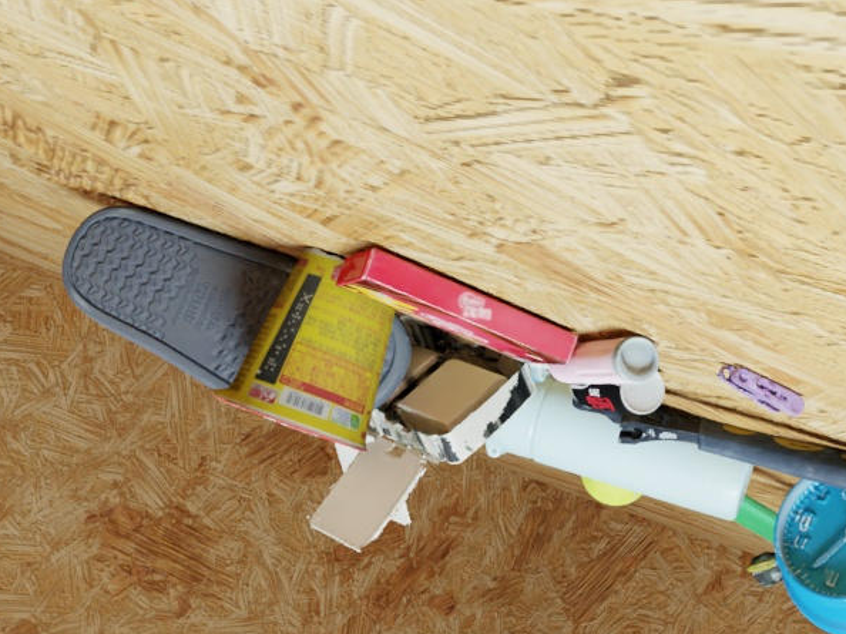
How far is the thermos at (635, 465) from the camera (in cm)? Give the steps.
Edge pixels: (510, 416), (750, 482)
Actual size parallel to the image plane ~ 18.6 cm
Size in pixels = sqrt((750 - 510)**2 + (482 - 416)**2) = 249 px
Focal length ~ 1310 px
Distance from the camera = focal length * actual size / size in pixels = 1310 * 18.6 / 249 = 97.9 cm
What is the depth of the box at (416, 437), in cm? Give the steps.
Edge pixels: (462, 336), (350, 548)
Actual size parallel to the image plane ~ 17.4 cm
Size in pixels = sqrt((462 - 350)**2 + (548 - 336)**2) = 240 px
Distance from the camera = focal length * actual size / size in pixels = 1310 * 17.4 / 240 = 95.0 cm
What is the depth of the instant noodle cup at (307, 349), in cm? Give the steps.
Edge pixels: (341, 260), (277, 423)
Actual size parallel to the image plane ~ 11.4 cm
Size in pixels = sqrt((341 - 277)**2 + (423 - 260)**2) = 175 px
Distance from the camera = focal length * actual size / size in pixels = 1310 * 11.4 / 175 = 85.3 cm
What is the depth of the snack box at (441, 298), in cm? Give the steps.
Edge pixels: (345, 258), (571, 356)
Actual size parallel to the image plane ~ 15.0 cm
Size in pixels = sqrt((571 - 345)**2 + (356 - 258)**2) = 246 px
Distance from the camera = focal length * actual size / size in pixels = 1310 * 15.0 / 246 = 79.9 cm
